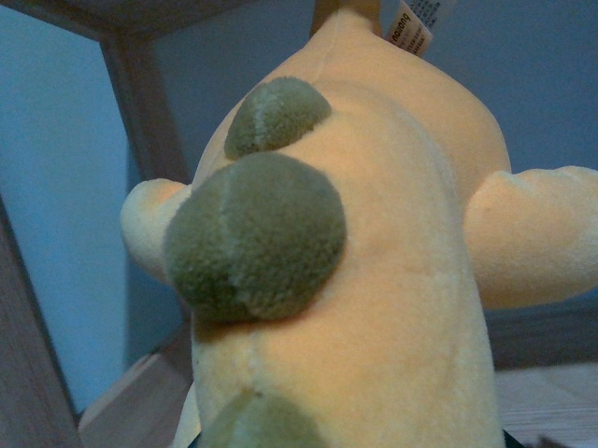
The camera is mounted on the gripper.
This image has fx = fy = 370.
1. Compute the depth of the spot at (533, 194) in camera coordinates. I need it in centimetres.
Approx. 11.0 centimetres
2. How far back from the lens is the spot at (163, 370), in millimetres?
Approx. 328 millimetres
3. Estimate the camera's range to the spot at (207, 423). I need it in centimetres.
Approx. 7.1 centimetres
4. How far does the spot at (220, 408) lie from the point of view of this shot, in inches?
Approx. 2.7 inches
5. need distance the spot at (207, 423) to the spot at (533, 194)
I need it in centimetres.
Approx. 10.7 centimetres
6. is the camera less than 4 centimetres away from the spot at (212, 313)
No
